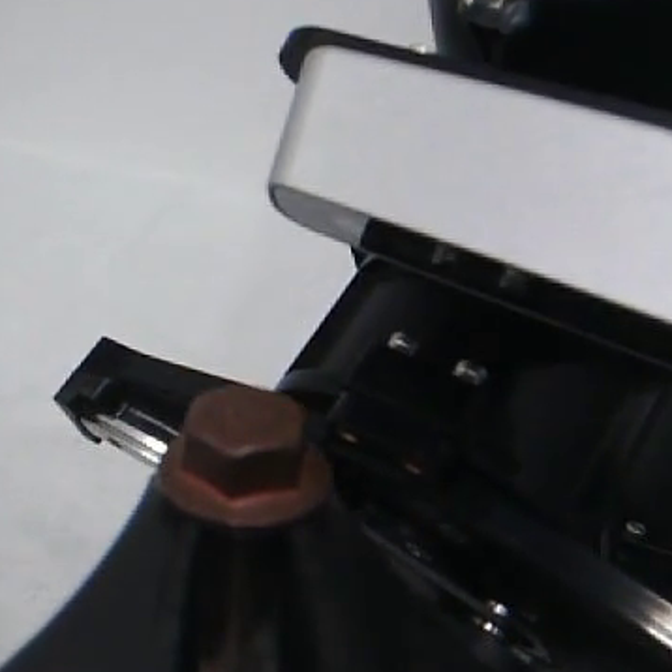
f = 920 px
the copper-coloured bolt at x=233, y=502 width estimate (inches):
0.8
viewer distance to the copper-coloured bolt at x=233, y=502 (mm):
104
